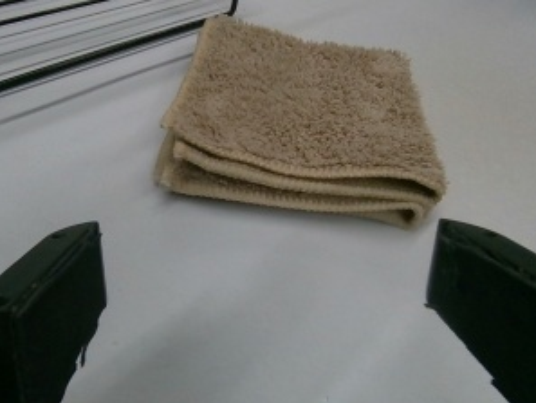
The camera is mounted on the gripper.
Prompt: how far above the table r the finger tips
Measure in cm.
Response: 4.1 cm.

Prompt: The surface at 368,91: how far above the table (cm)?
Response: 1.6 cm.

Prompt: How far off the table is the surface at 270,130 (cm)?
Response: 1.5 cm.

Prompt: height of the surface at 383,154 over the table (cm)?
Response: 2.0 cm.

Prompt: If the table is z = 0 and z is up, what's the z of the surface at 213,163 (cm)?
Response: 1.8 cm.

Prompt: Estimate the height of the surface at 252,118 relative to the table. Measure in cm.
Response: 1.6 cm.

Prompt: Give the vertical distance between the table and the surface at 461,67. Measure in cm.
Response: 0.0 cm.

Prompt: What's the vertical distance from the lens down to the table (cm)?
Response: 13.3 cm.

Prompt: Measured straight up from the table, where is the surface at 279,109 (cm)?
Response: 1.7 cm.

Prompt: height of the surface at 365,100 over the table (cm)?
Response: 1.5 cm.

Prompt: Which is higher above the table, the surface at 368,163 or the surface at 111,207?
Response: The surface at 368,163.

